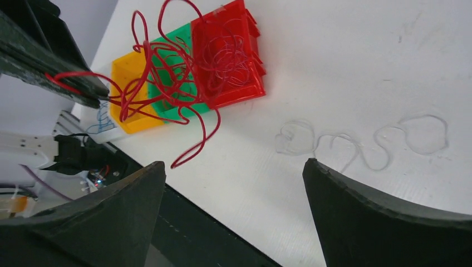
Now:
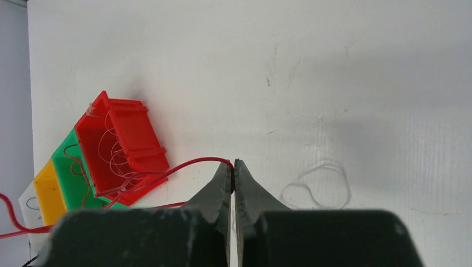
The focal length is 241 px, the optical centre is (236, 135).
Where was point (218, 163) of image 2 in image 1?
[319, 95]
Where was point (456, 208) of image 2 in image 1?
out of view
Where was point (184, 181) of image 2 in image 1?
[275, 103]
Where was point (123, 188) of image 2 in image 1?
[212, 92]
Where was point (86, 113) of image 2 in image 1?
[213, 12]
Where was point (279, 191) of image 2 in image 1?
[374, 130]
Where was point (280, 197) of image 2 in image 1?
[374, 135]
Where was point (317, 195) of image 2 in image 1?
[412, 139]
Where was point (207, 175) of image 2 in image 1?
[304, 103]
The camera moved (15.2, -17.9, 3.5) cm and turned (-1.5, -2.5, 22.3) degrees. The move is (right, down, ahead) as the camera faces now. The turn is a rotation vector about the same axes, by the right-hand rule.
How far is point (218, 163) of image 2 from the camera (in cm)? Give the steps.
Same point in image 1: (319, 95)
Lens distortion: small
Without the rotation = (319, 95) rotated by (1.5, 2.5, -22.3) degrees = (308, 57)
Parallax in y = 57 − 163 = -106 px
Pixels from centre = 57 − 135 = -78 px
Depth = (focal length × move down − pixels from centre × move ahead) / parallax = (241 × (-17.9) − (-78) × 3.5) / (-106) = (-4313.9 − (-273)) / (-106) = -4040.9 / (-106) = 38.1 cm
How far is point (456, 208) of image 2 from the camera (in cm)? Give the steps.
Same point in image 1: out of view, so can't triangulate
Estimated depth ≈ 22.9 cm
